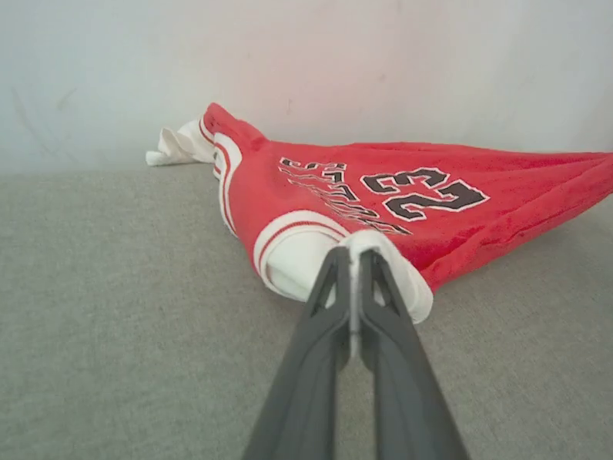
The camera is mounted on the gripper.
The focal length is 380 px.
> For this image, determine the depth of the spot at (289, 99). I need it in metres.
0.466 m
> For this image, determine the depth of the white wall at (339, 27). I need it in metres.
0.419 m
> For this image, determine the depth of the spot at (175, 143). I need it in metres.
0.350 m
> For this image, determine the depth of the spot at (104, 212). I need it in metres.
0.270 m
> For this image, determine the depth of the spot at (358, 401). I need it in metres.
0.188 m
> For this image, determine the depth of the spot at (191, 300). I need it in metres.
0.222 m
